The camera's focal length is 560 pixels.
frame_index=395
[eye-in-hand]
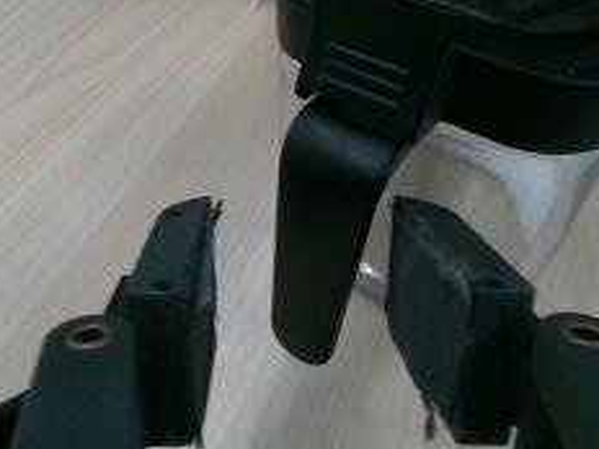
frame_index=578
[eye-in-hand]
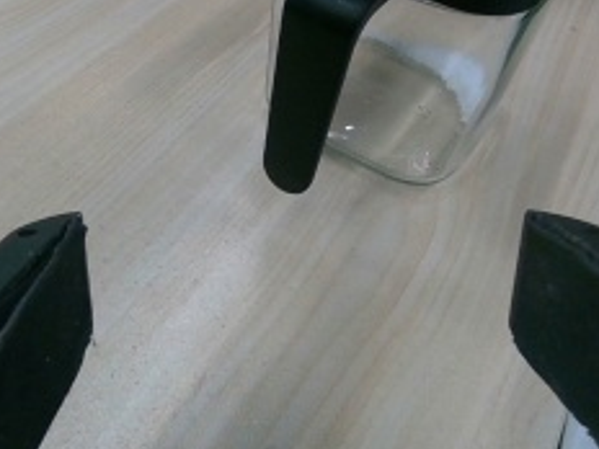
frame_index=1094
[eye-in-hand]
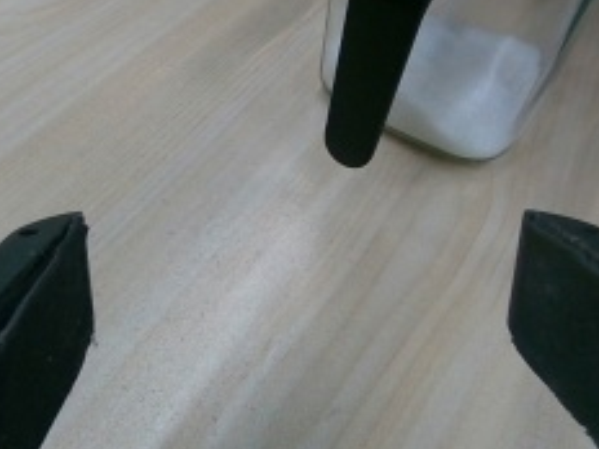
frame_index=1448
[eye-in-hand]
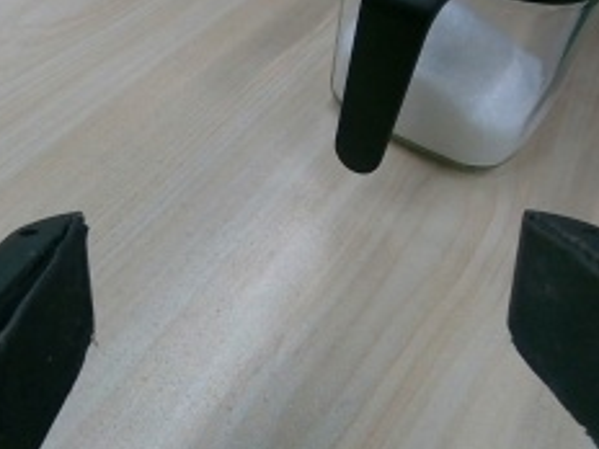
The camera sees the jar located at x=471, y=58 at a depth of 6.6 inches.
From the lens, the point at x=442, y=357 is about 6.3 inches away.
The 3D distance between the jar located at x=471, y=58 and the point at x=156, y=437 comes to 5.4 inches.
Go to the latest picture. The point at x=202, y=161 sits 7.7 inches from the camera.
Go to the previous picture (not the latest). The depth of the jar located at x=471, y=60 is 6.4 inches.
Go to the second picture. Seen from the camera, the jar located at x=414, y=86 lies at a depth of 6.2 inches.
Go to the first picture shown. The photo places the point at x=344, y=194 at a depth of 3.3 inches.
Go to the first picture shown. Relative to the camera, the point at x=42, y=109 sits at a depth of 8.3 inches.
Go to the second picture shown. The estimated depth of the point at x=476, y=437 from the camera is 5.7 inches.
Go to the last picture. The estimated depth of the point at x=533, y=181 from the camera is 7.9 inches.
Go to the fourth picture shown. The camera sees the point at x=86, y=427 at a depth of 5.5 inches.
